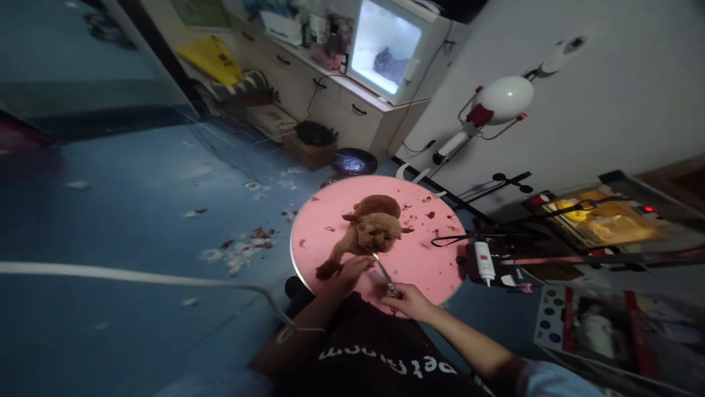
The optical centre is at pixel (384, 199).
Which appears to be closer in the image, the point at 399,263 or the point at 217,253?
the point at 399,263

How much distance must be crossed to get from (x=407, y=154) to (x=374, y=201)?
4.724ft

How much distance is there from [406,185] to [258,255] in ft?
4.189

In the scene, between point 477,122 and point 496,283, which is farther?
point 477,122

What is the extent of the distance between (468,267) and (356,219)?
490 millimetres

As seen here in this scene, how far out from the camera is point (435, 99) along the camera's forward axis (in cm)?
139.1

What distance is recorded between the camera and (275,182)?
1544 mm

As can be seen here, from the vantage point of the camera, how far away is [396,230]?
44.3cm

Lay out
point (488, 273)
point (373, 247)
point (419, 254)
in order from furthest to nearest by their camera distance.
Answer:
point (419, 254), point (488, 273), point (373, 247)

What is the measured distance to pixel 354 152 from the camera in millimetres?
1280

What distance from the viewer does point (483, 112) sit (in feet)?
2.641

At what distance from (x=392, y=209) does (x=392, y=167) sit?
4.498 feet

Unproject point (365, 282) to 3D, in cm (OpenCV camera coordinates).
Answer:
(-6.2, 35.7, 56.4)

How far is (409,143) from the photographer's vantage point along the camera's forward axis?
176.0 centimetres

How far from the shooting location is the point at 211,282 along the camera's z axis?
1165 mm

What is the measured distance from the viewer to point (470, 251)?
0.642 metres

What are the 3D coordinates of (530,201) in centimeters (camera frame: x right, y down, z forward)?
(102.1, 1.9, 122.0)

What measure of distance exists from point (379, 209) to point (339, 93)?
43.58 inches

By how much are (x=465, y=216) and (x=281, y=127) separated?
2.102 meters

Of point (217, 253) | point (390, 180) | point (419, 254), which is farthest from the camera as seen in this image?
point (217, 253)

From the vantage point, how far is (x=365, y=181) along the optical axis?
79.3 cm

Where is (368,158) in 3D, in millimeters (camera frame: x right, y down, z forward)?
(-112, -379, 1223)

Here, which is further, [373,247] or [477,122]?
[477,122]
